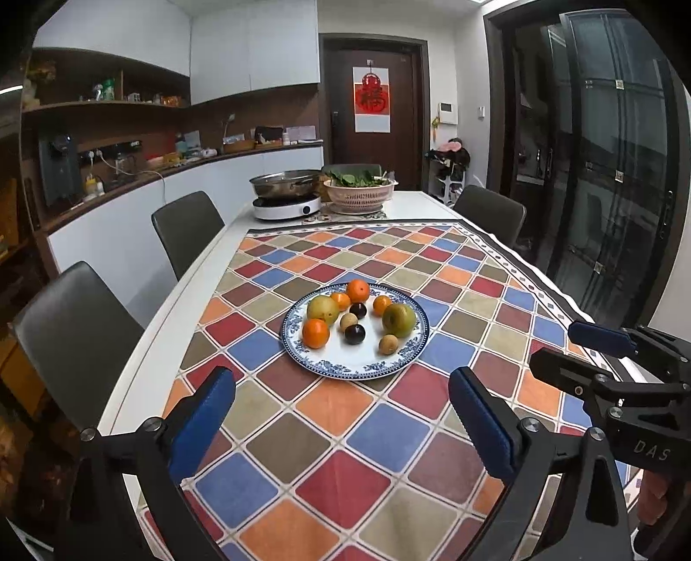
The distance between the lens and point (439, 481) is 19 centimetres.
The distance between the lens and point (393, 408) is 28 centimetres.
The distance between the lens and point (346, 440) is 24 centimetres.
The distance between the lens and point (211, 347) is 37 centimetres.
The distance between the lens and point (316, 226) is 82 centimetres.
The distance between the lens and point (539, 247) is 146 centimetres.
